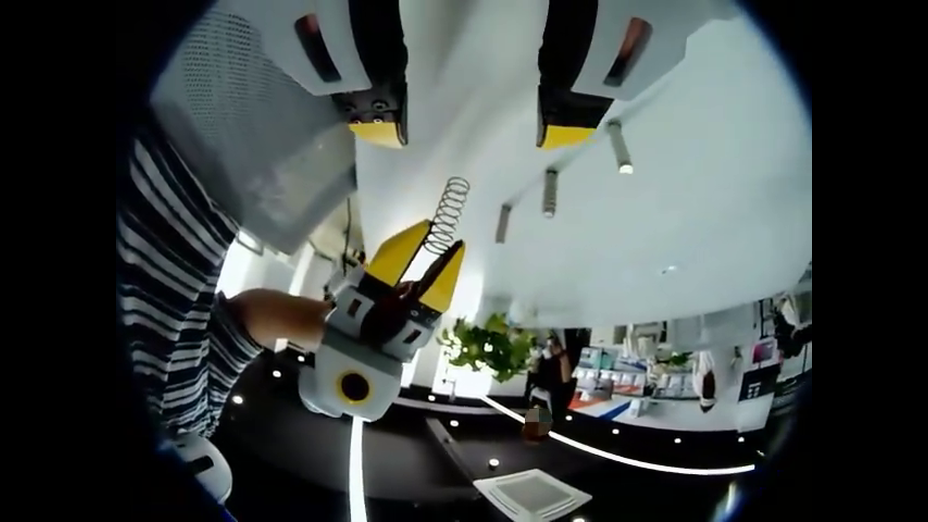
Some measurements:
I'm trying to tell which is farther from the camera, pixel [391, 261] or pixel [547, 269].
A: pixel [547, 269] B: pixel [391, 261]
A
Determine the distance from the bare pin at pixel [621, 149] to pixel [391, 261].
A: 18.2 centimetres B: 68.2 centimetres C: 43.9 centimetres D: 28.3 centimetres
A
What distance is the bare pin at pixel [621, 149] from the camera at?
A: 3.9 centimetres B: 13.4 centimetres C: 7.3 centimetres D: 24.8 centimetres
B
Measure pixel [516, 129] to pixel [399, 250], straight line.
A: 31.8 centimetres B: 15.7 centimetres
B
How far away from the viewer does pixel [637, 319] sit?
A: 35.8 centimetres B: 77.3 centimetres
B
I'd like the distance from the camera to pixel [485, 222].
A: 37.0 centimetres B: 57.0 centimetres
A
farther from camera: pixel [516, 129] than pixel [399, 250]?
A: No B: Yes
B
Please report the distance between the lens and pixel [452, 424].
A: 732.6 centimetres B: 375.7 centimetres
B
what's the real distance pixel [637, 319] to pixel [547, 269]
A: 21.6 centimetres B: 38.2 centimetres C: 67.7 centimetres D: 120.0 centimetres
C
